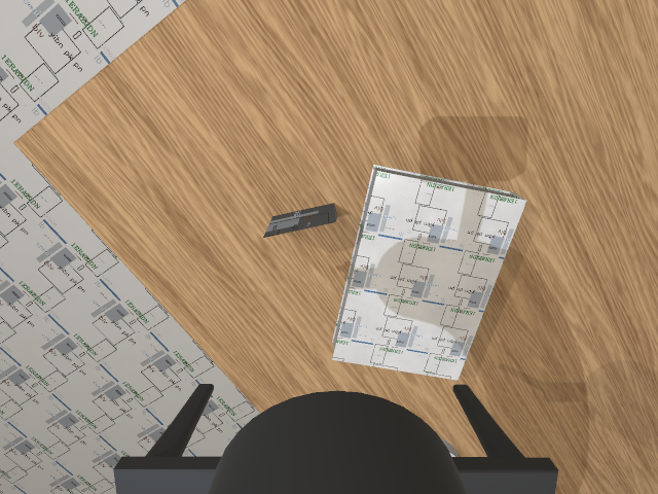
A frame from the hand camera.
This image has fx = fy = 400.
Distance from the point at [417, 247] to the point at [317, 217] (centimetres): 9.7
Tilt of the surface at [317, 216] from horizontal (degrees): 90
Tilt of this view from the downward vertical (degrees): 21
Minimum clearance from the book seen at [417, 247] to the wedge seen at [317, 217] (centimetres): 2.2
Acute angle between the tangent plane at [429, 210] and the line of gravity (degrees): 90
